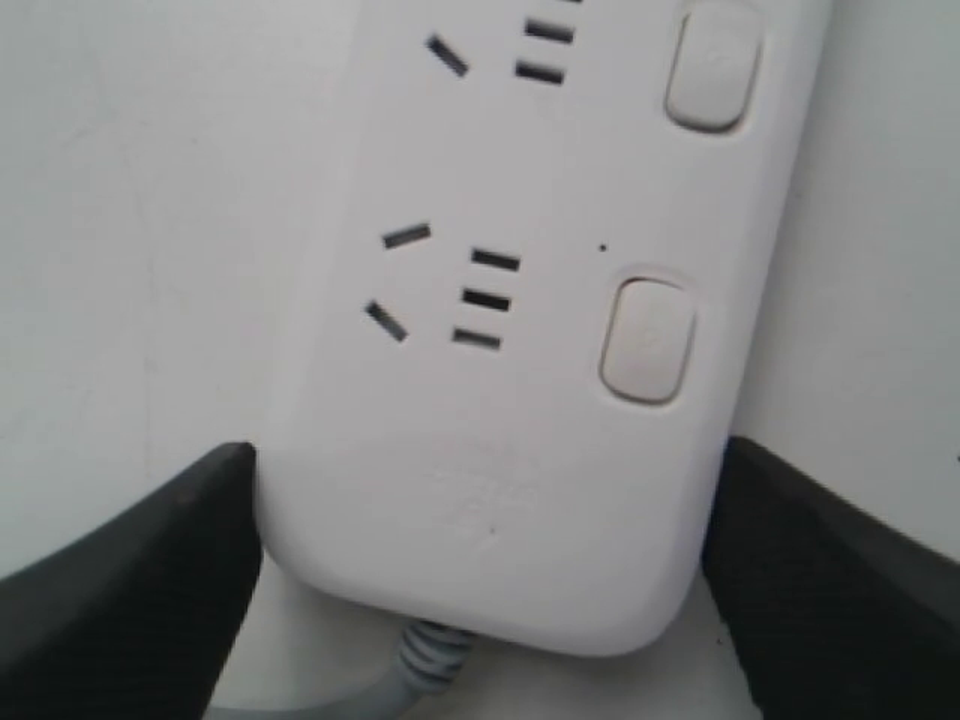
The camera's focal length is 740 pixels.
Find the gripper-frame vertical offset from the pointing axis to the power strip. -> 3 cm up in the wrist view.
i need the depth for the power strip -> The depth is 11 cm.
